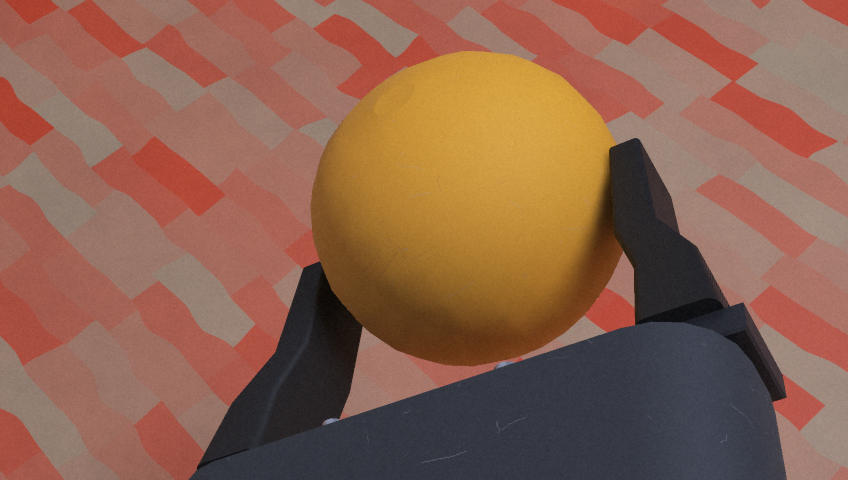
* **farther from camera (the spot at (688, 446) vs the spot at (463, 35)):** The spot at (463, 35).
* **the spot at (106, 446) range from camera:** 0.457 m.
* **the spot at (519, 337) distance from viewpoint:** 0.235 m.
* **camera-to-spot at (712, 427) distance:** 0.165 m.
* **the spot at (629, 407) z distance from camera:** 0.169 m.
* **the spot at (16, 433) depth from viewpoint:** 0.465 m.
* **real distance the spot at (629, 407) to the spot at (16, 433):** 0.354 m.
